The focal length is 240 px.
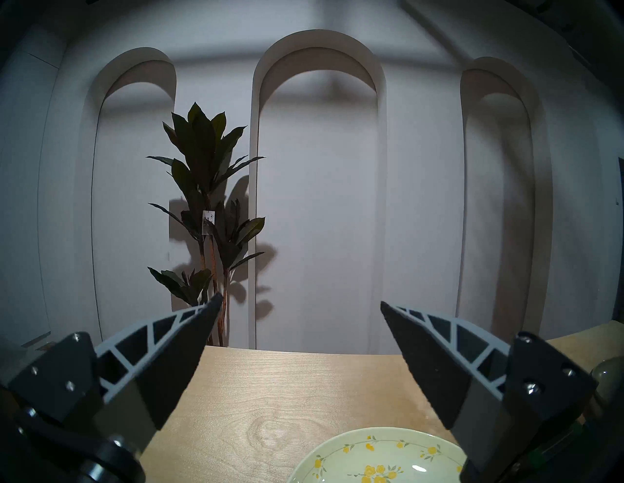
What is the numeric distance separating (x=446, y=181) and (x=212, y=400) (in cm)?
153.1

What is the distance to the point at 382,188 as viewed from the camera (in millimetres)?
1424

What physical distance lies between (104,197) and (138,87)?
0.83 meters

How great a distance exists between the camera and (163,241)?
1.53 metres

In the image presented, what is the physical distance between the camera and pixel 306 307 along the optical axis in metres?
1.59

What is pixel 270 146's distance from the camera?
151.9cm

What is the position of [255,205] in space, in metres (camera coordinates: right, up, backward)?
(-0.332, 0.223, -1.516)

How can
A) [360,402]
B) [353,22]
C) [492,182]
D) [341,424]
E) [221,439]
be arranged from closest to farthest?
1. [221,439]
2. [341,424]
3. [360,402]
4. [353,22]
5. [492,182]

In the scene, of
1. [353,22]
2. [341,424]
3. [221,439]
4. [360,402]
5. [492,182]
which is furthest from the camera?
[492,182]

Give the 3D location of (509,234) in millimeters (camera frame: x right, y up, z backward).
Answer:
(1485, 38, -1549)

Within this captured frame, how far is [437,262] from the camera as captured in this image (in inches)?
54.24

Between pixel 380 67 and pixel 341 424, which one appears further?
pixel 380 67

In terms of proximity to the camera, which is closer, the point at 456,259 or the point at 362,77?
the point at 456,259

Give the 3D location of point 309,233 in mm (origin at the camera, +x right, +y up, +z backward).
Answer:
(17, 43, -1555)

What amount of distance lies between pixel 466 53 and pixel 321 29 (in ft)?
3.19

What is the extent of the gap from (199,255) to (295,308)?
705mm

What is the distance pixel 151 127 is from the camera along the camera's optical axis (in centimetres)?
147.0

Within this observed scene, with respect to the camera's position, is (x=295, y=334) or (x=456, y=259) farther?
(x=295, y=334)

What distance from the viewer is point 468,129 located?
1.50 m

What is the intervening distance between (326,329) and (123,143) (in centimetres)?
193.8

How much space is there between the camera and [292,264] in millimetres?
1573

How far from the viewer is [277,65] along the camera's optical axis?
1474mm

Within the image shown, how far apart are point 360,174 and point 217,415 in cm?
148.4
